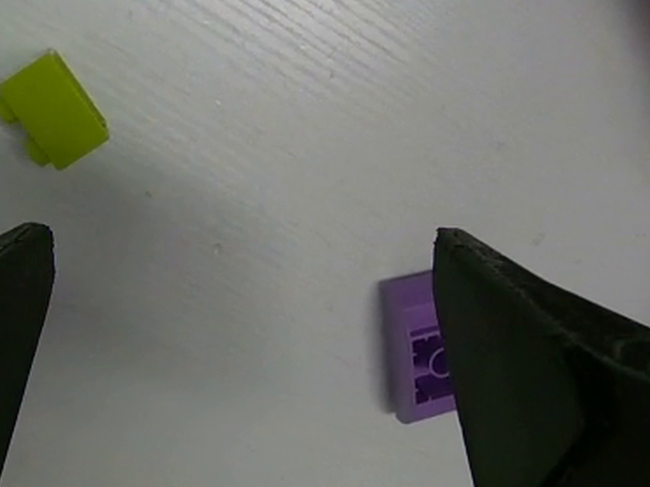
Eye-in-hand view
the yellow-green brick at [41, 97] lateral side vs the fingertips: left
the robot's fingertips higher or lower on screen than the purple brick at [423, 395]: higher
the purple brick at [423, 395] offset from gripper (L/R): right 7.0 centimeters
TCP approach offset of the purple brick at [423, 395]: 2.3 centimeters
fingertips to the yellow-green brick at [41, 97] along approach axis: 6.5 centimeters
